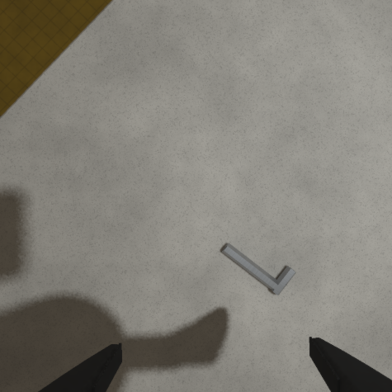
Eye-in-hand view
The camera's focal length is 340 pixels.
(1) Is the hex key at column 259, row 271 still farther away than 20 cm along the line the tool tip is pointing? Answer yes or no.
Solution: no
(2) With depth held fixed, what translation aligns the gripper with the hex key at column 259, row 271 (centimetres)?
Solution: 3.3 cm right, then 1.2 cm up
